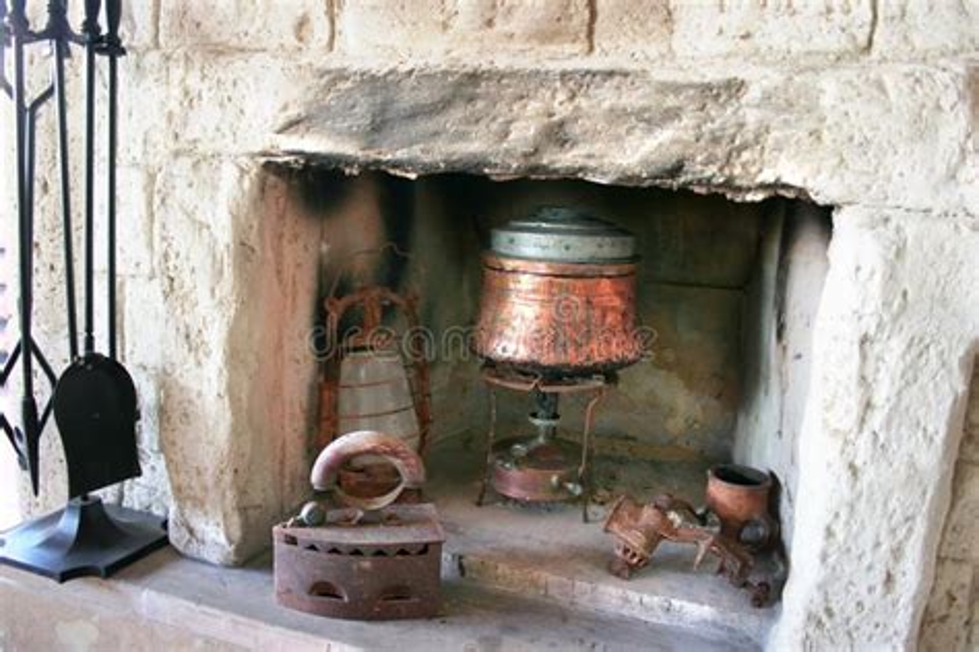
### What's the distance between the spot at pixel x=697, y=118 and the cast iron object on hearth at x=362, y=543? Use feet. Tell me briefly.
~2.1 feet

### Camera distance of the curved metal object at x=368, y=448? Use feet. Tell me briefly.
Roughly 5.0 feet.

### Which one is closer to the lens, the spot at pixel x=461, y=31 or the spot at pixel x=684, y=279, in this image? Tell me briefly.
Looks like the spot at pixel x=461, y=31.

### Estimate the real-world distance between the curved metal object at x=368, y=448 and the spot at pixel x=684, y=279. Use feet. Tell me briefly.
It comes to 2.2 feet.

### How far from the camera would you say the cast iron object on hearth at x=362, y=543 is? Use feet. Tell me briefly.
4.9 feet or so.

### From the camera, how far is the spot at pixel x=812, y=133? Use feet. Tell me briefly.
4.3 feet.

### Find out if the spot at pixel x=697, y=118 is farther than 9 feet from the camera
no

